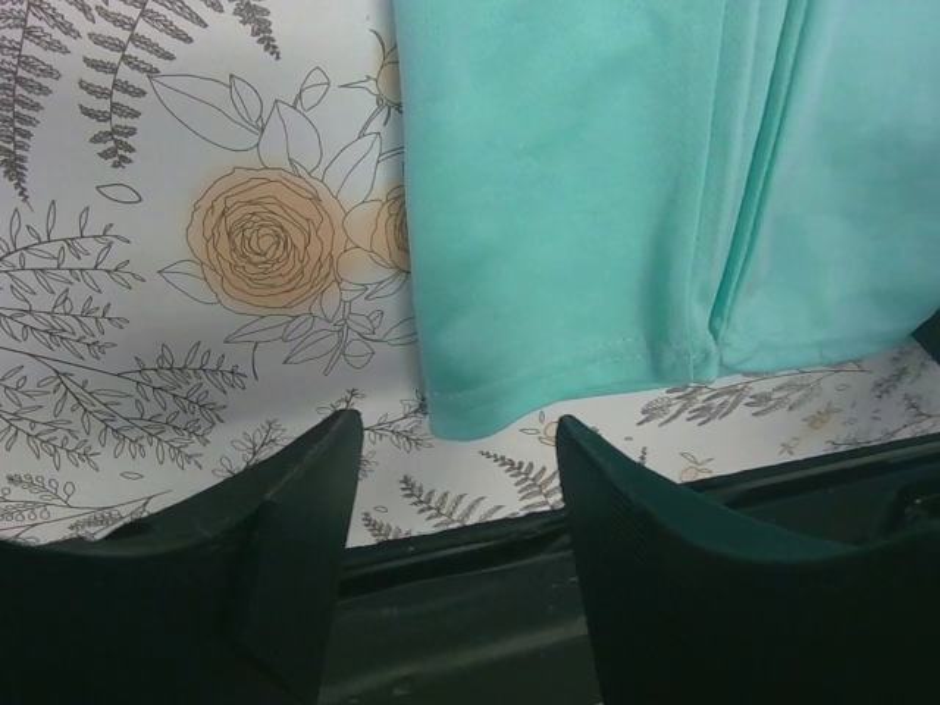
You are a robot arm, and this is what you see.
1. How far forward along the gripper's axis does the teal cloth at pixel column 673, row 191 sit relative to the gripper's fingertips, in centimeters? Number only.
6.7
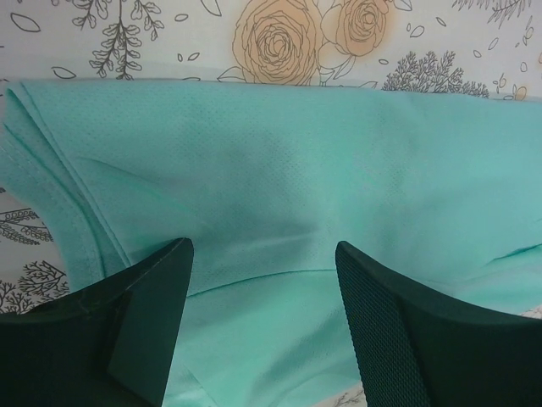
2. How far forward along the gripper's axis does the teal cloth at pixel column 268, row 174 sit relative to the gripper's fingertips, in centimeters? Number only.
2.3
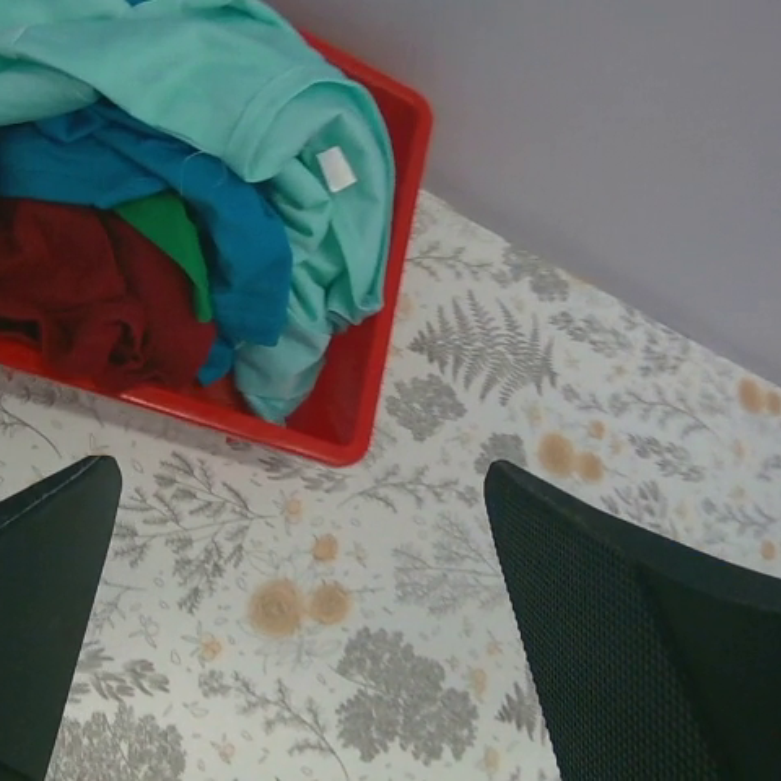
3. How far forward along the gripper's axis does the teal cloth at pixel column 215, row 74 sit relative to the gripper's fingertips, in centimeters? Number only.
26.5
